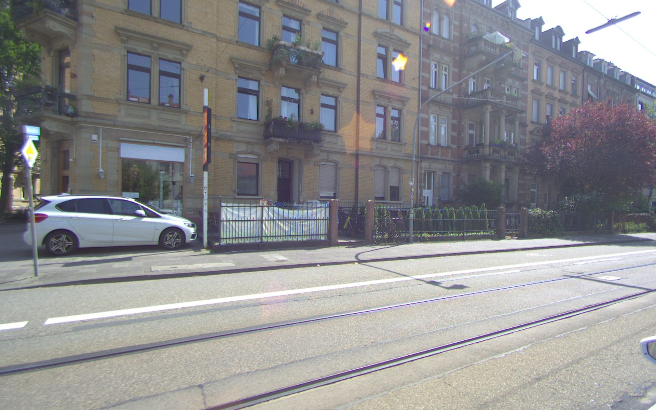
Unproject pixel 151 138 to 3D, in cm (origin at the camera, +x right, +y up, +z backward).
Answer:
(-767, 284, -1438)

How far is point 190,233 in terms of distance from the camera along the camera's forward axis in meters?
10.7

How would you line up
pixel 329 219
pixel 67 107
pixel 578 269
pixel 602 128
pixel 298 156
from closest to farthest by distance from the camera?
pixel 578 269, pixel 329 219, pixel 67 107, pixel 298 156, pixel 602 128

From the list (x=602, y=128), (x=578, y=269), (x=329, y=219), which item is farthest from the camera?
(x=602, y=128)

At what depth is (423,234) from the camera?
1453cm

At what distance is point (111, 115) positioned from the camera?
1368cm

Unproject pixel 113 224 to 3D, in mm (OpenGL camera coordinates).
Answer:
(-6083, -465, -9418)

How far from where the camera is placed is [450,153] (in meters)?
24.2

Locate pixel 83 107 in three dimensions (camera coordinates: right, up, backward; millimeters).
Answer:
(-9710, 3772, -13222)

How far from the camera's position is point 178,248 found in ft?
32.9

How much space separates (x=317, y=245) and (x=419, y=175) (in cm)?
1341

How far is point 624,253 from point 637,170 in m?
13.0

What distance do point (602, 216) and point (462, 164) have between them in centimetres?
1019

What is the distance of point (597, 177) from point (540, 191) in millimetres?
7397

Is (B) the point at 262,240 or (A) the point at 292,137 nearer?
(B) the point at 262,240

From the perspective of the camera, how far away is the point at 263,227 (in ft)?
36.1

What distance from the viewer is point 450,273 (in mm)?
7527

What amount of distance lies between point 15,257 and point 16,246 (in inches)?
74.4

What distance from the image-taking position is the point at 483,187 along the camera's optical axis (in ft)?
67.4

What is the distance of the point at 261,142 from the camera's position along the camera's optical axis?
1702 cm

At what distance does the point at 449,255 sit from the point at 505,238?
6.72 metres

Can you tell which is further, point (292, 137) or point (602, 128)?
point (602, 128)

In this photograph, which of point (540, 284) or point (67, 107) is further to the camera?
point (67, 107)
